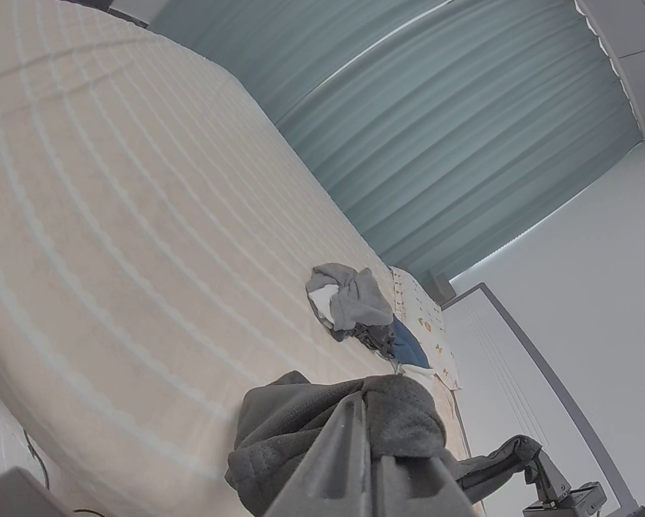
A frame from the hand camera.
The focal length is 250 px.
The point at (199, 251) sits 0.4 m from the camera.
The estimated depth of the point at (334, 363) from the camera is 0.5 m.
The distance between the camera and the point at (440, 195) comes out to 1.6 m.
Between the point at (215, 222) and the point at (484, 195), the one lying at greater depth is the point at (484, 195).
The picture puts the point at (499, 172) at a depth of 1.5 m.
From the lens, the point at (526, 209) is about 1.5 m away.
